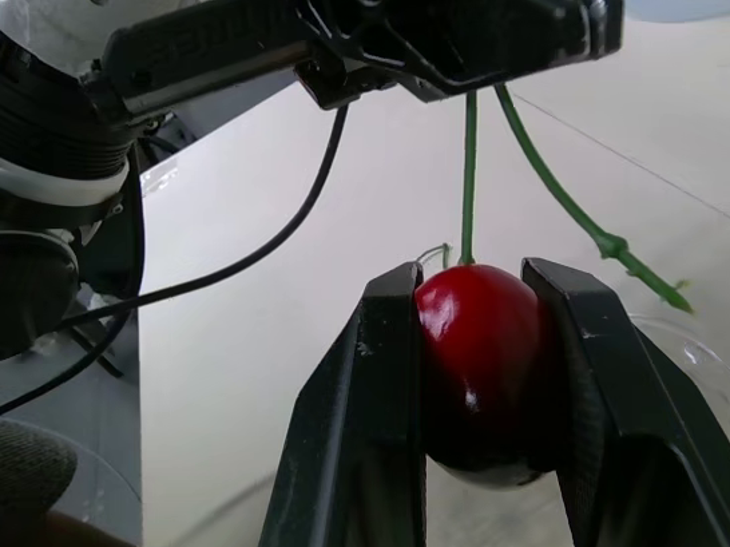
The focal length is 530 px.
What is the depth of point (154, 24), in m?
0.108
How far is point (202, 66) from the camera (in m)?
0.110
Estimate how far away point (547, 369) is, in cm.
7.2
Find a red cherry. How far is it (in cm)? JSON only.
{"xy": [495, 399], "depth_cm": 6.8}
